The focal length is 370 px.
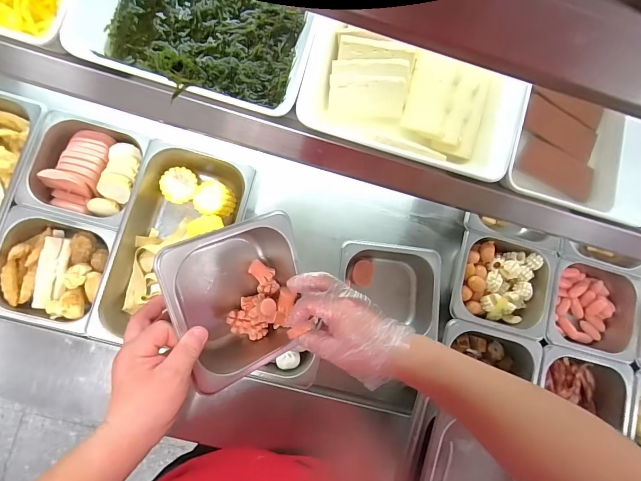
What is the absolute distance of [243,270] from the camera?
490 millimetres

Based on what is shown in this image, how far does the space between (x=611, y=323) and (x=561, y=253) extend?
202 millimetres

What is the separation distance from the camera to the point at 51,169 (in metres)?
0.575

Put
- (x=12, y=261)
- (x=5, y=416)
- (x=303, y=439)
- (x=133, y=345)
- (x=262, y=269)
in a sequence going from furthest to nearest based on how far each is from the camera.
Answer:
(x=5, y=416), (x=303, y=439), (x=12, y=261), (x=262, y=269), (x=133, y=345)

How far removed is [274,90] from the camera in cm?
35.6

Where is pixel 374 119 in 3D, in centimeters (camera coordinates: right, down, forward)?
(5.6, -12.6, 38.6)

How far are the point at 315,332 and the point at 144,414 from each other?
0.594 feet

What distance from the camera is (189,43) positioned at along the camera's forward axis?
0.352m

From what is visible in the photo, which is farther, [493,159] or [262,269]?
[262,269]

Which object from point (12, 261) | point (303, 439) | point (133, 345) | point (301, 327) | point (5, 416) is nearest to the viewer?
point (133, 345)

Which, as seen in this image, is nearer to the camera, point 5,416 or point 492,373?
point 492,373

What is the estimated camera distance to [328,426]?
0.655 metres

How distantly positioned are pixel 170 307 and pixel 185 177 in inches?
12.86

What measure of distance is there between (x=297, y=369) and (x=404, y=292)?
0.778ft

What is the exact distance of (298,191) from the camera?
0.798 m

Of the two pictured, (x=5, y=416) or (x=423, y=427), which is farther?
(x=5, y=416)

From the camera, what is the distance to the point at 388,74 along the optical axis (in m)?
0.367

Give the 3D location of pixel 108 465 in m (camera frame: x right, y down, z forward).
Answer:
(-0.177, 0.187, 0.306)

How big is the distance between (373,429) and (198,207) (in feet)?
1.595

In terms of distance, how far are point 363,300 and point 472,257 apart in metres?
0.350

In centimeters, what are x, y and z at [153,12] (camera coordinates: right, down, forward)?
(-16.0, -21.8, 35.4)

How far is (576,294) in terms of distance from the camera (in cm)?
71.3

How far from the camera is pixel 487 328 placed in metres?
0.619
